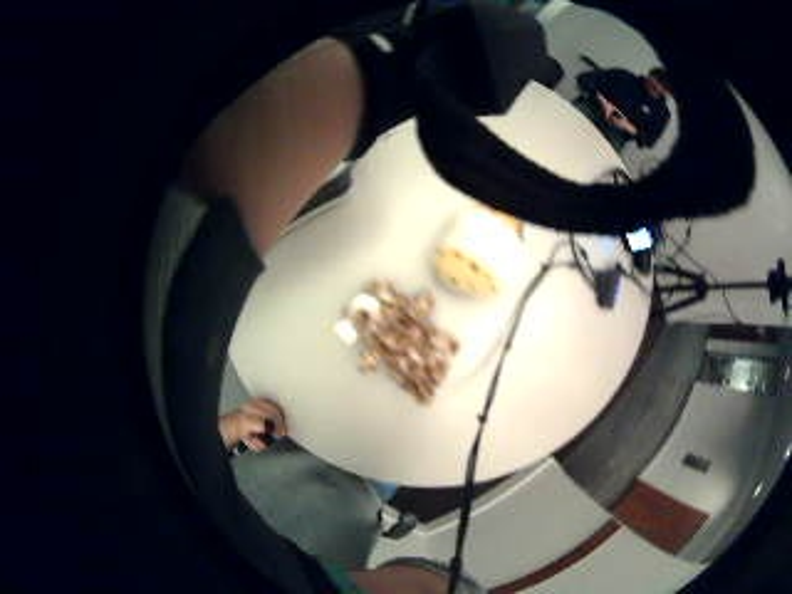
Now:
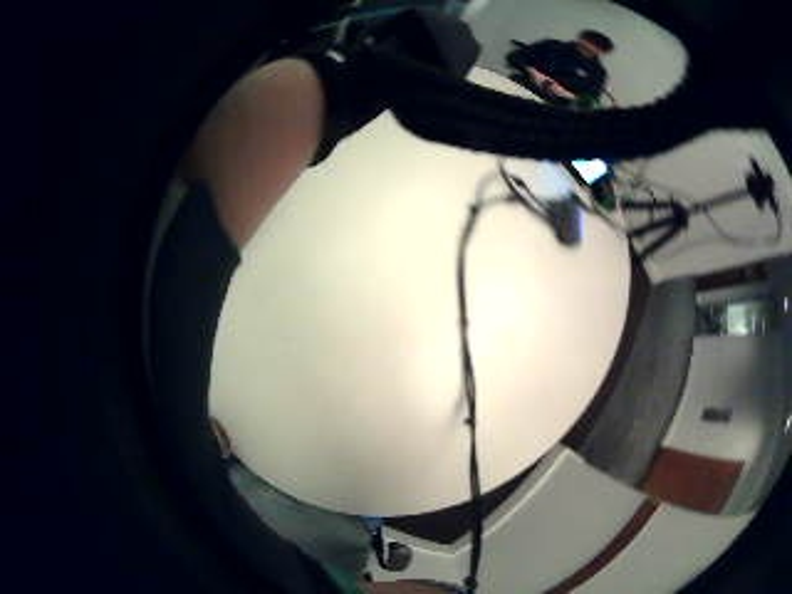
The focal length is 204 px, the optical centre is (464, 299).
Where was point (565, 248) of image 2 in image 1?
[600, 310]
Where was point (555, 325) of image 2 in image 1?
[579, 368]
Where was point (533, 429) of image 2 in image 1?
[545, 437]
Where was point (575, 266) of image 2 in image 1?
[604, 323]
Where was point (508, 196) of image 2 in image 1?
[571, 263]
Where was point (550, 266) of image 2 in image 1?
[587, 324]
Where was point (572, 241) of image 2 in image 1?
[608, 305]
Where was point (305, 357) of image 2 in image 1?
[396, 372]
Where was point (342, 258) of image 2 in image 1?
[439, 299]
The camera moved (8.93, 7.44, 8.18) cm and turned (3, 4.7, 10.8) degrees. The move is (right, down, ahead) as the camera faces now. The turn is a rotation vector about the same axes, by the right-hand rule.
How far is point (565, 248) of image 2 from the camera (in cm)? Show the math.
Match in image 1: (600, 310)
Lens distortion: too large to triangulate
Depth by eye: about 29.9 cm
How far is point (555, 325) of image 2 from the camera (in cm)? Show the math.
Match in image 1: (579, 368)
Lens distortion: too large to triangulate
Depth by eye: about 27.4 cm
